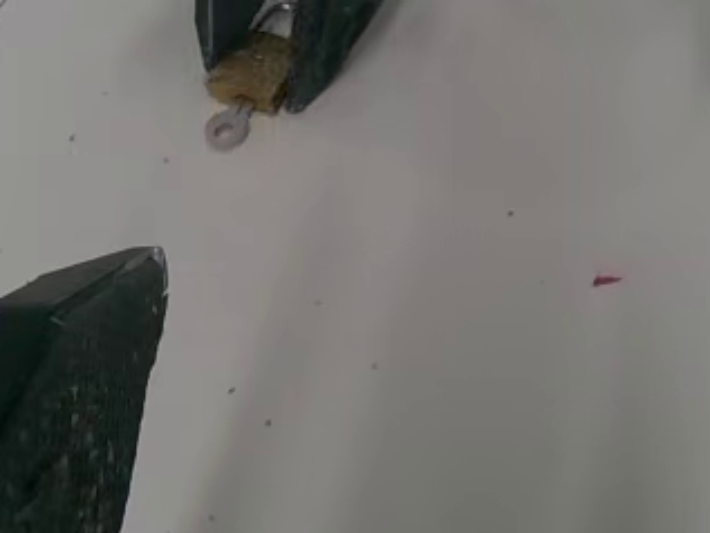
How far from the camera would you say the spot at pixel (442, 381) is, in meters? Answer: 0.195 meters
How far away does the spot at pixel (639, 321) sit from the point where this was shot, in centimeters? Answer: 19.4 centimeters
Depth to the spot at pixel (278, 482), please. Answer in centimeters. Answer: 19.0 centimeters
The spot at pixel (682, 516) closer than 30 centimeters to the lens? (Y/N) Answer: Y
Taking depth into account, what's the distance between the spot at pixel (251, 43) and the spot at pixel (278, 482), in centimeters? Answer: 12.9 centimeters
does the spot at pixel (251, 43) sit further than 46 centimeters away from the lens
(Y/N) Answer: N
